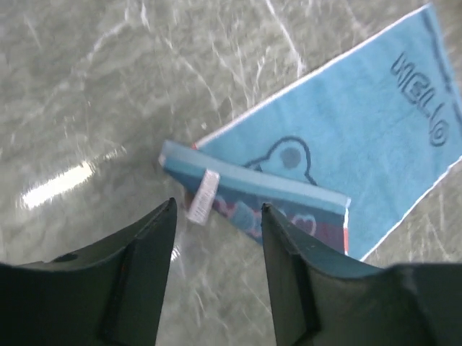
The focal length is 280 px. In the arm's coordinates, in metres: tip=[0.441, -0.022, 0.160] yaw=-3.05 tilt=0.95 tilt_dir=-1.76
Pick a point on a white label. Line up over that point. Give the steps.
White label: at (201, 205)
Spot straight below the gripper: (172, 194)
Gap right in the image ≈ 0.031 m
Gap up in the image ≈ -0.011 m
Image right, in the arm's axes = (cos(yaw), sin(yaw)) = (cos(-3.05), sin(-3.05)) = (-0.996, -0.091)
Image up, in the arm's axes = (-sin(yaw), cos(yaw)) = (0.091, -0.996)
Move = gap right * image right + gap up * image up = 0.031 * (-0.996, -0.091) + (-0.011) * (0.091, -0.996) = (-0.032, 0.008) m
Target = tip + move = (0.441, -0.022) + (-0.032, 0.008) = (0.409, -0.014) m
Distance to move = sqrt((-0.032)^2 + 0.008^2) = 0.033 m
Lined up to begin with (within 0.02 m)? 0.033 >= 0.02, so no
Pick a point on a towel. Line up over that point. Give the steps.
Towel: at (366, 129)
Spot straight below the gripper: (172, 194)
Gap right in the image ≈ 0.262 m
Gap up in the image ≈ 0.087 m
Image right, in the arm's axes = (cos(yaw), sin(yaw)) = (cos(-3.05), sin(-3.05)) = (-0.996, -0.091)
Image up, in the arm's axes = (-sin(yaw), cos(yaw)) = (0.091, -0.996)
Move = gap right * image right + gap up * image up = 0.262 * (-0.996, -0.091) + 0.087 * (0.091, -0.996) = (-0.253, -0.110) m
Target = tip + move = (0.441, -0.022) + (-0.253, -0.110) = (0.188, -0.132) m
Distance to move = sqrt((-0.253)^2 + (-0.110)^2) = 0.276 m
Lined up to begin with (within 0.02 m)? 0.276 >= 0.02, so no
